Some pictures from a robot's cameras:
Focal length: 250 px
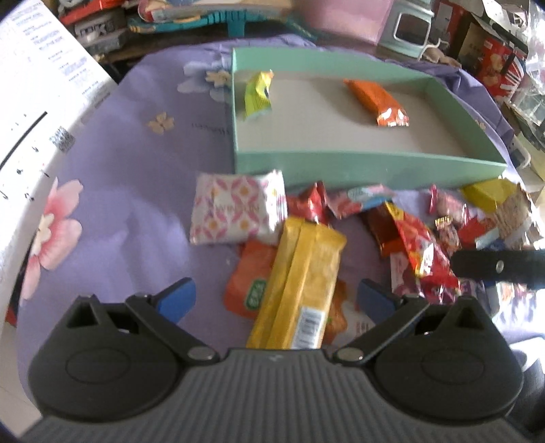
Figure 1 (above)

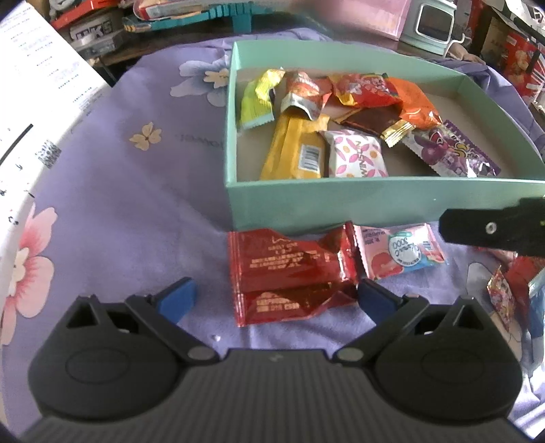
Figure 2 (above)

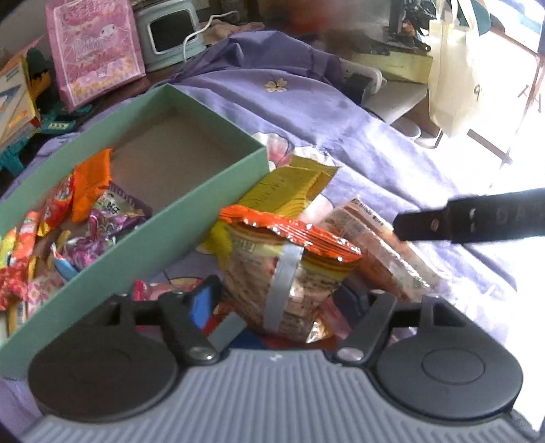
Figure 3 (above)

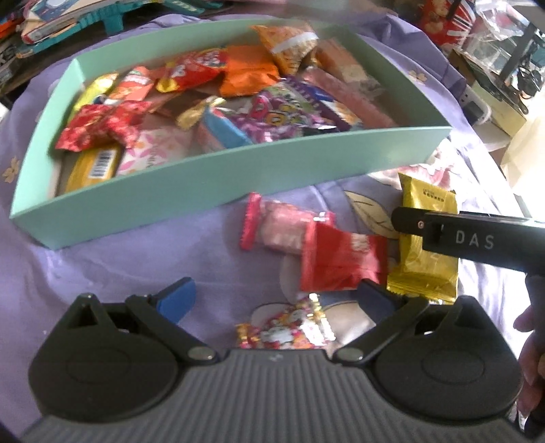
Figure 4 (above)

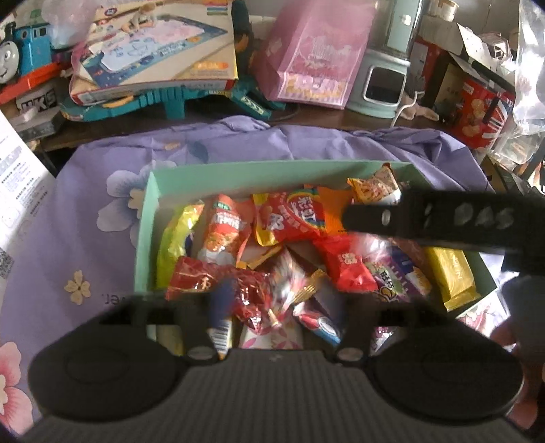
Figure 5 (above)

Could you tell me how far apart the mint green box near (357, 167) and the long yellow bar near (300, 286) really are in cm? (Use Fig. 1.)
Roughly 12.2 cm.

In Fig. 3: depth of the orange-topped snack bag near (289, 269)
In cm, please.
Roughly 12.7 cm.

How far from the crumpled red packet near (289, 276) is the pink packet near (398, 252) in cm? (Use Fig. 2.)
Roughly 8.3 cm.

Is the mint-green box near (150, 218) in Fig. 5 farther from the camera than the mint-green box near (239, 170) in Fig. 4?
Yes.

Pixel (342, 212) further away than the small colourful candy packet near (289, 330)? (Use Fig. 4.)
Yes.

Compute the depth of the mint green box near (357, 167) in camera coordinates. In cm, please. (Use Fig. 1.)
Roughly 22.1 cm.

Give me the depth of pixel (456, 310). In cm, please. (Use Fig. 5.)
Roughly 20.6 cm.

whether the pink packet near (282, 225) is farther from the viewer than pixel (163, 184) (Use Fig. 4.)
Yes.

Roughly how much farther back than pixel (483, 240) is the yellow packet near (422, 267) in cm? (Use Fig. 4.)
Roughly 6.1 cm.

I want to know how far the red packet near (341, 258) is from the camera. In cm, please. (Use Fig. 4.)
Roughly 15.9 cm.

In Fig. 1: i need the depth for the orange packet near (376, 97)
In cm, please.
Roughly 32.8 cm.

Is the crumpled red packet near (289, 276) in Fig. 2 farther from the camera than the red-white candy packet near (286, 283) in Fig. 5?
No.

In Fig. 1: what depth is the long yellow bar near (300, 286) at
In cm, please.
Roughly 16.7 cm.

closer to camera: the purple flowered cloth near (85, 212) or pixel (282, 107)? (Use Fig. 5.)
The purple flowered cloth near (85, 212).

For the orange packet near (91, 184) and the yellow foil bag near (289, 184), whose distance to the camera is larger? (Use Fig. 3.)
The orange packet.

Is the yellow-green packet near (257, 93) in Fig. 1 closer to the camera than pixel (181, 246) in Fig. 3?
No.

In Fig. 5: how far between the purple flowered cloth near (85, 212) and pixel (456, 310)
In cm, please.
Roughly 47.2 cm.

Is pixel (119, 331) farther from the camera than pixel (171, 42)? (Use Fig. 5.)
No.

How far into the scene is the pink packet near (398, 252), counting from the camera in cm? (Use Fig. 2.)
Roughly 16.0 cm.

